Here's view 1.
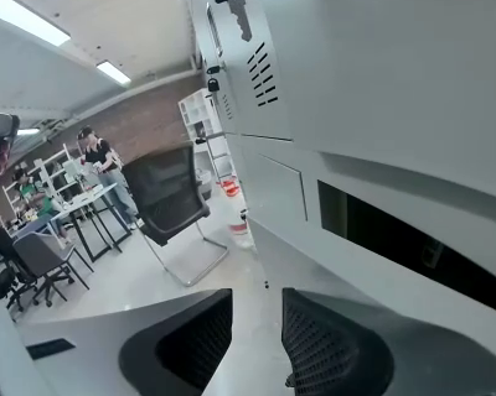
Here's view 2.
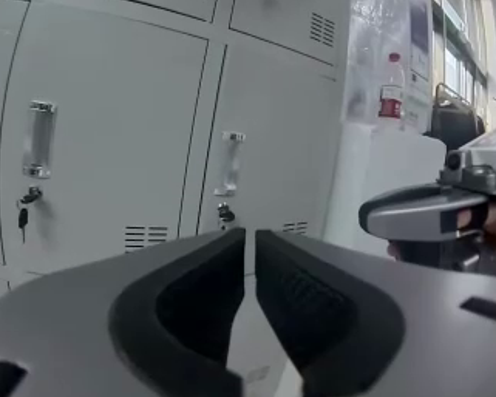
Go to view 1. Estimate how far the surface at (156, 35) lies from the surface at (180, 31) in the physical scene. approximately 0.43m
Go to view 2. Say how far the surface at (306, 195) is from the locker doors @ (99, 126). approximately 0.41m
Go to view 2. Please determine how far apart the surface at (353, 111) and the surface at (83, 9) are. approximately 0.72m
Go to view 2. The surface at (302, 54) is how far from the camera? approximately 0.39m
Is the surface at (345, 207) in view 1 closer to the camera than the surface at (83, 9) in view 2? yep
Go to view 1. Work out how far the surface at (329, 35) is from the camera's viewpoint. approximately 0.07m
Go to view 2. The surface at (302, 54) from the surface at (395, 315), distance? approximately 0.46m
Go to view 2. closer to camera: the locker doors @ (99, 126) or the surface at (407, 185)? the locker doors @ (99, 126)
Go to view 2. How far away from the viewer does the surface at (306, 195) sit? approximately 0.50m
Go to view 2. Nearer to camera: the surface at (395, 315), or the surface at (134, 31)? the surface at (395, 315)
